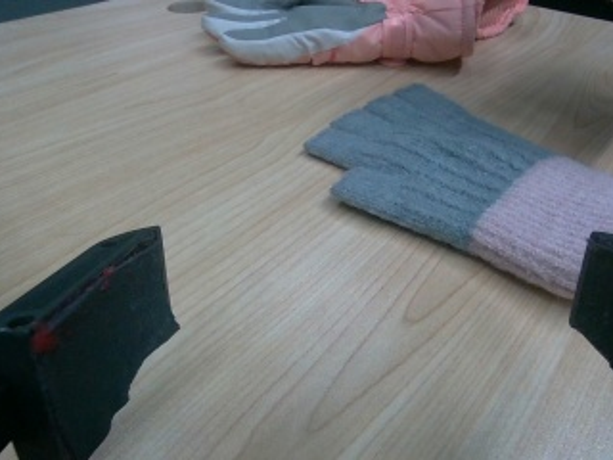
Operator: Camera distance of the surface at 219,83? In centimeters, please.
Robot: Roughly 29.9 cm from the viewpoint.
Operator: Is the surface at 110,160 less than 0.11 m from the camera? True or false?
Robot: false
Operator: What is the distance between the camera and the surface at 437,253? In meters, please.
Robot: Close to 0.169 m.
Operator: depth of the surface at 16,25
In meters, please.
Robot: 0.402 m from the camera.
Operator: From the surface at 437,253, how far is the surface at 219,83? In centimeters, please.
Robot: Approximately 20.8 cm.
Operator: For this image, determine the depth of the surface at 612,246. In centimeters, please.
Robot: I'd estimate 7.6 cm.
